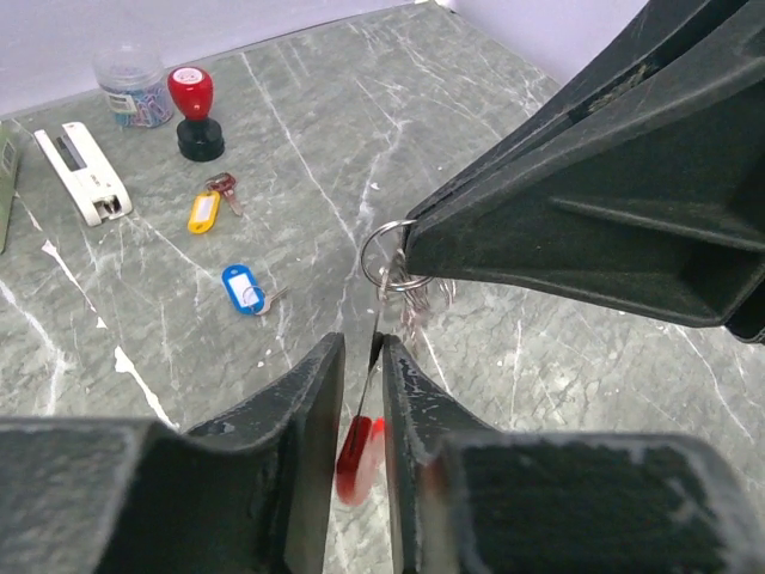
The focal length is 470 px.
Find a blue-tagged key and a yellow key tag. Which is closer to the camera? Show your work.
Blue-tagged key: at (248, 298), depth ≈ 35.6 cm
Yellow key tag: at (208, 200), depth ≈ 40.2 cm
Compare the depths: 35.6 < 40.2
Closer: blue-tagged key
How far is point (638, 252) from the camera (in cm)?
11.6
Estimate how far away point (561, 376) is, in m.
0.36
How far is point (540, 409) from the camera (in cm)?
34.5
